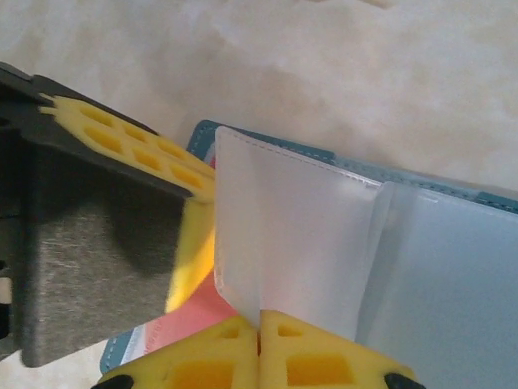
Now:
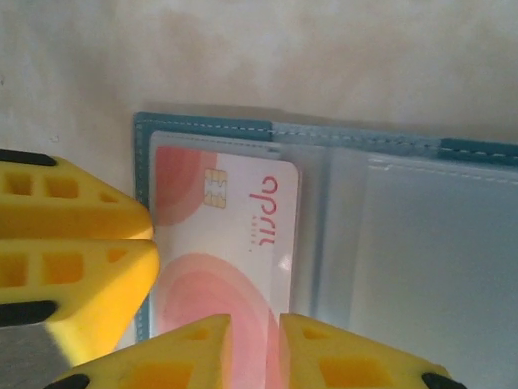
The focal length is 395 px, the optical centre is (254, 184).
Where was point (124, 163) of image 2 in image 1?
hidden
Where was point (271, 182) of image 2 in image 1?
moved
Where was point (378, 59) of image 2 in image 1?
[471, 150]
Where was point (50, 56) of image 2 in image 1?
[122, 75]
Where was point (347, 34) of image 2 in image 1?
[446, 125]
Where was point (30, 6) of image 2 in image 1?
[116, 29]
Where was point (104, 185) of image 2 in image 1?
moved
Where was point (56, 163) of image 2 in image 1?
moved
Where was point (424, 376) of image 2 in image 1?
on the gripper
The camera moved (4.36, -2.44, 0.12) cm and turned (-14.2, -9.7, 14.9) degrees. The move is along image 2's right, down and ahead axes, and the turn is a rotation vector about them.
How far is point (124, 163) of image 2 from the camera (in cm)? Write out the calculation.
Match in image 1: hidden, so can't triangulate
Depth by eye ~ 15.5 cm
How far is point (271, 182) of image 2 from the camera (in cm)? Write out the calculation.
Match in image 1: it moved, so can't triangulate
Depth by eye ~ 11.0 cm
